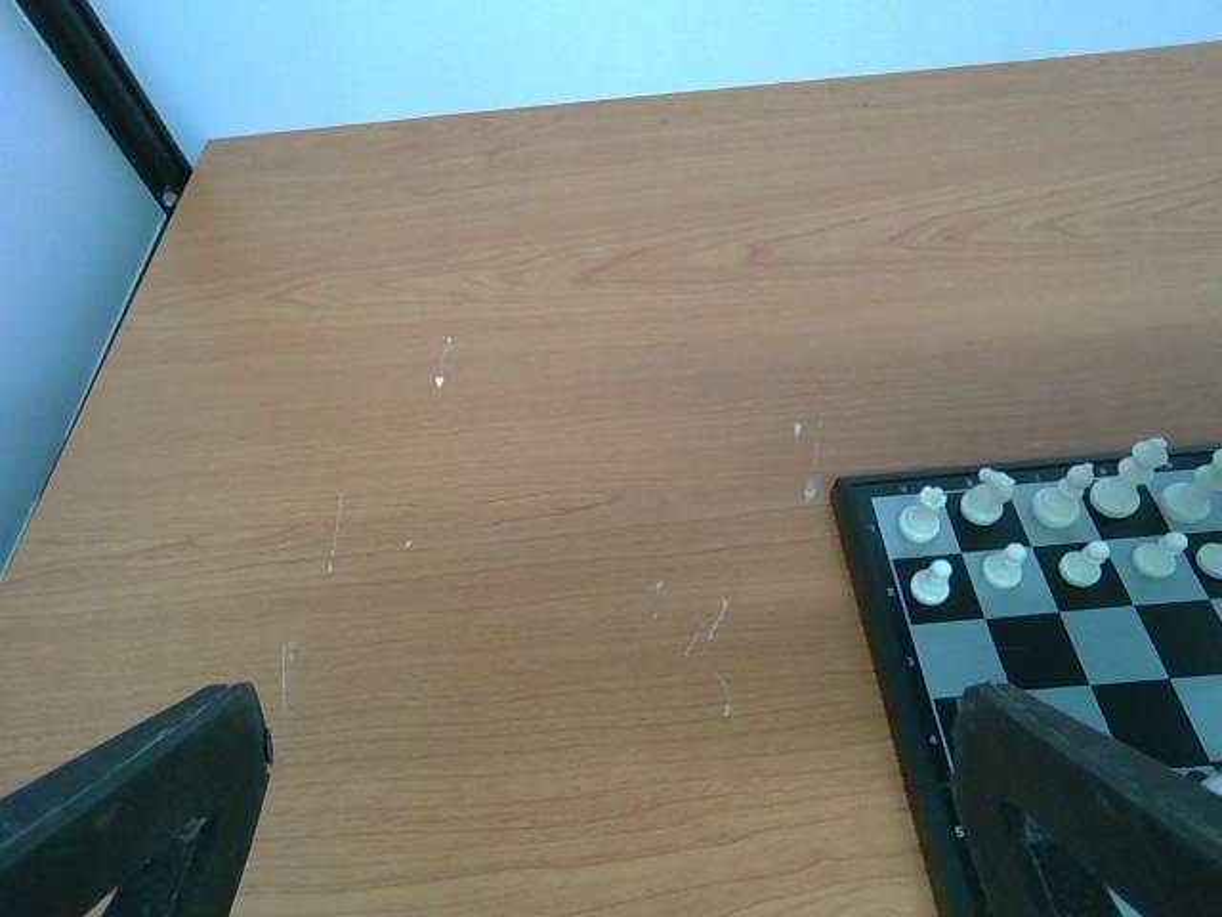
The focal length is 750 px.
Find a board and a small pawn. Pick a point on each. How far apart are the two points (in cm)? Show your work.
Board: at (1121, 654), depth ≈ 30.2 cm
Small pawn: at (1079, 568), depth ≈ 31.8 cm
Difference in the image plane ≈ 3.4 cm
Depth difference = 31.8 − 30.2 = 1.6 cm
Total distance = √(difference in the image plane² + depth difference²) = √(3.4² + 1.6²) = 3.8 cm
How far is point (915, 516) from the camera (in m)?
0.34
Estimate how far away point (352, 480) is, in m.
0.40
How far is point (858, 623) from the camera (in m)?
0.34
